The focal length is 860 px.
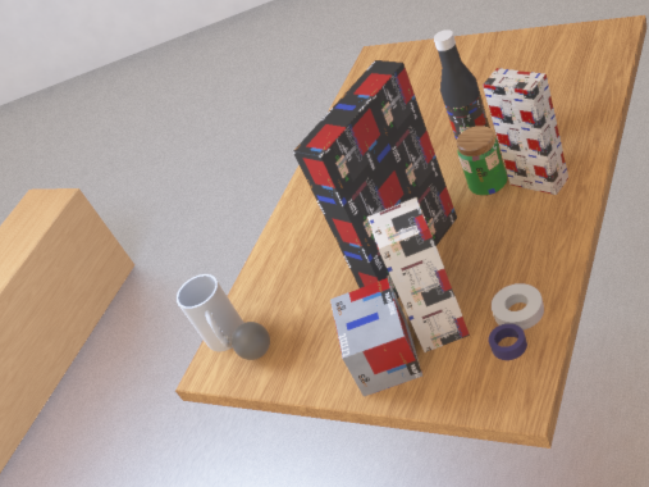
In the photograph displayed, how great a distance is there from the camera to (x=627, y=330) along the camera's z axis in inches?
73.66

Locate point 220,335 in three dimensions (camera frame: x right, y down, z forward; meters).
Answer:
(-0.154, 0.136, 1.270)

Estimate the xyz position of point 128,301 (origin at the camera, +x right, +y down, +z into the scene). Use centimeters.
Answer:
(-59.1, 17.6, 258.0)

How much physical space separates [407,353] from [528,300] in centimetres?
18.5

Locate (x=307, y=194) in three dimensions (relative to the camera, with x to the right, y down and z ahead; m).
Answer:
(-0.030, -0.089, 1.553)

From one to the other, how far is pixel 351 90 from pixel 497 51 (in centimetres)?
59.0

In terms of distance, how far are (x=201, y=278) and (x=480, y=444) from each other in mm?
796

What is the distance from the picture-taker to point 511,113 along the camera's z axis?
1255 mm

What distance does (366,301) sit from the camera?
1.18 meters

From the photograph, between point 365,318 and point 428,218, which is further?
point 428,218

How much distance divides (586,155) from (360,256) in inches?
16.65

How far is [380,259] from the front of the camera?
1232mm

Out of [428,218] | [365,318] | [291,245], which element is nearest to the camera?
[365,318]

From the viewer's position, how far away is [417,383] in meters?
1.16

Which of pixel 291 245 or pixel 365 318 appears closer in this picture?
pixel 365 318

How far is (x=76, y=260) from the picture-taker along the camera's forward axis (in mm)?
2479

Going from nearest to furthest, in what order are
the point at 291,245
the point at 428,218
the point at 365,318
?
the point at 365,318 < the point at 428,218 < the point at 291,245

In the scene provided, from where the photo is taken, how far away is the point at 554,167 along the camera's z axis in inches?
51.06

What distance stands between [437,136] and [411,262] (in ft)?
1.68

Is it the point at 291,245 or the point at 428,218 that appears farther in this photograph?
the point at 291,245

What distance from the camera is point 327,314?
4.320 feet

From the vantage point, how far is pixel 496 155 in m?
1.33

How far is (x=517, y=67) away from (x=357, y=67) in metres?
0.36
